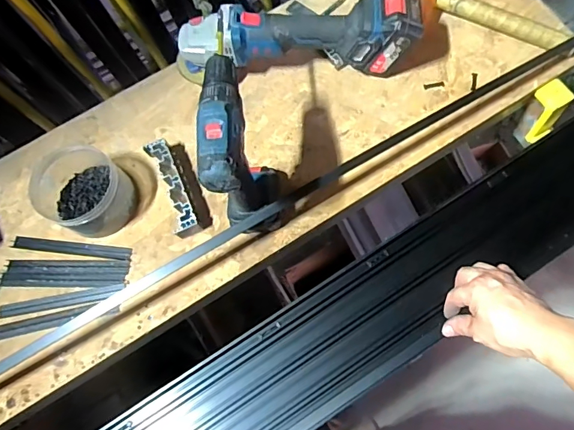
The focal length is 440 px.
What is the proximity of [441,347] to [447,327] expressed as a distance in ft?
3.15

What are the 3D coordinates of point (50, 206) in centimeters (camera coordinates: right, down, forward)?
(-34.5, -1.1, 70.0)

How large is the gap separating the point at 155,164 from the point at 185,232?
4.83 inches

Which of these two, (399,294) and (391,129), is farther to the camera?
(391,129)

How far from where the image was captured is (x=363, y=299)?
592 millimetres

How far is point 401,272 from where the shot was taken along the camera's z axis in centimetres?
59.6

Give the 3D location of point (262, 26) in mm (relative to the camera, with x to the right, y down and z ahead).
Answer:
(-32, -274, 667)

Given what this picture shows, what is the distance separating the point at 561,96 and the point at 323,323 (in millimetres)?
523

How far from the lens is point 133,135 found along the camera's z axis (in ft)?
2.48

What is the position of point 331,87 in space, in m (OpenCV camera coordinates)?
(0.076, -0.206, 0.727)

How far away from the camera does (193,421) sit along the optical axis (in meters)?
0.57

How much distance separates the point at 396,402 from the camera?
1.38 metres

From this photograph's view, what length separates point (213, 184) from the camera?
474 mm

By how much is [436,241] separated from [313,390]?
10.36 inches

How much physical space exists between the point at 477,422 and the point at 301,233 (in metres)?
1.10

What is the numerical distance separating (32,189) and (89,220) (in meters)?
0.09

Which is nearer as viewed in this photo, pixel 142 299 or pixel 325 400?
pixel 325 400

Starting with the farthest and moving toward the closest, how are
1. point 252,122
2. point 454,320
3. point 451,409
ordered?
point 451,409, point 252,122, point 454,320

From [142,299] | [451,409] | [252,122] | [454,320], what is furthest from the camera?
[451,409]

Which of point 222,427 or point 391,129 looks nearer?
point 222,427

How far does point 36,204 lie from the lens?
679 millimetres

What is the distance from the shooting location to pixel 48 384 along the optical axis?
0.62m

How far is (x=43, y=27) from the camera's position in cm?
96.4
